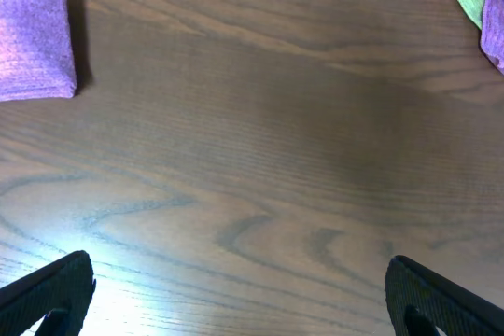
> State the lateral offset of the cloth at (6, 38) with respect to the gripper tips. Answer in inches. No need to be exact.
8 in left
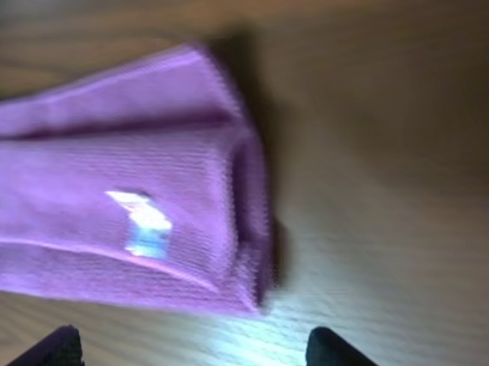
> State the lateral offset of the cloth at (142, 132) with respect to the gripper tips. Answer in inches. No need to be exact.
1 in left
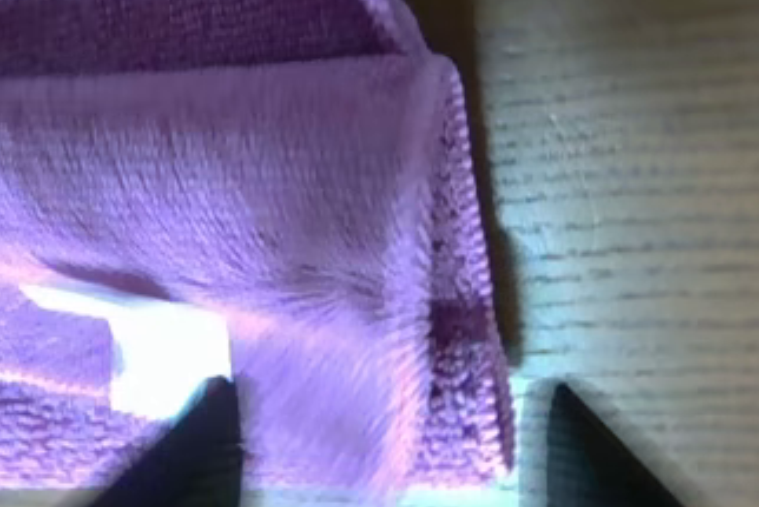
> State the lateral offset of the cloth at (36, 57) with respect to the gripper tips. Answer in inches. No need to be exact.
2 in left
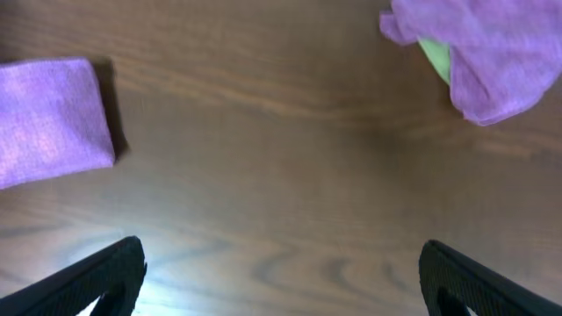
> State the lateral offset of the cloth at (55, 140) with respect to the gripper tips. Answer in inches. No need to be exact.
10 in left
